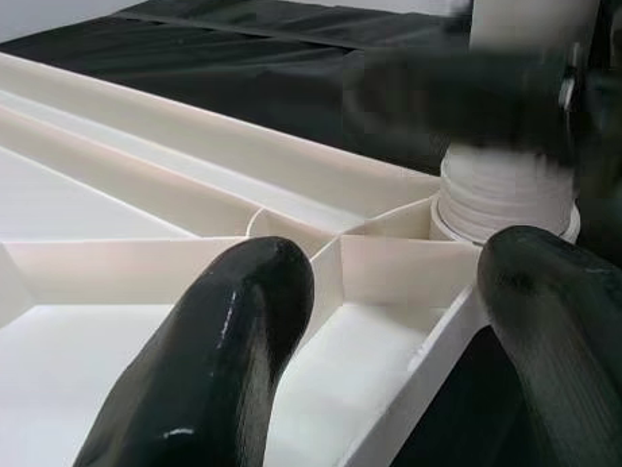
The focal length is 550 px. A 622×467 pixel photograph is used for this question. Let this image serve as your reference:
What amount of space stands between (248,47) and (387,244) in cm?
35.9

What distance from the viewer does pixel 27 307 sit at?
204 millimetres

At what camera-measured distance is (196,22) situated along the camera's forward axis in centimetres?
57.1

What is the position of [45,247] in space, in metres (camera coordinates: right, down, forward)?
(-0.095, 0.005, 0.203)

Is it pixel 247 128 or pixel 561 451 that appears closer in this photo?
pixel 561 451

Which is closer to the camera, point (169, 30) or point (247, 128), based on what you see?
point (247, 128)

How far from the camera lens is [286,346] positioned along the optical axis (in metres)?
0.090

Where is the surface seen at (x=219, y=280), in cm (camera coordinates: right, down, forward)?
(-1.3, 0.6, 7.7)

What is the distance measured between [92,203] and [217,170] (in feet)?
0.199

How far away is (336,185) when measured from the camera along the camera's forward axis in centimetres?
24.1

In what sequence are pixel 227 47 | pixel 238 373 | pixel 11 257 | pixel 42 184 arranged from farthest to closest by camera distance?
pixel 227 47, pixel 42 184, pixel 11 257, pixel 238 373

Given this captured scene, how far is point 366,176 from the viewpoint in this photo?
0.748 feet

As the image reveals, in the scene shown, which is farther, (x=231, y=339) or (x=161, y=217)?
(x=161, y=217)

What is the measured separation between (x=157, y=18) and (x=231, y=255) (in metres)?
0.577

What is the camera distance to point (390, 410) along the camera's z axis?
0.460 feet

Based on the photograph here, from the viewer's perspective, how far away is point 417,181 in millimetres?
214

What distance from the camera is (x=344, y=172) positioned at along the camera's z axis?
23.4 centimetres

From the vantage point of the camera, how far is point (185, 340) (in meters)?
0.065

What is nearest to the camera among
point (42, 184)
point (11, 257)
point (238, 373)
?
point (238, 373)

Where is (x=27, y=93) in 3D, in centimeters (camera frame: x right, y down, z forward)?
(-19.4, -9.6, 38.5)

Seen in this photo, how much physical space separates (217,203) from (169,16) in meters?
0.431

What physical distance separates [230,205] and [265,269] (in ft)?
0.498

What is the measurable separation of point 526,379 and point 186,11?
0.615 meters
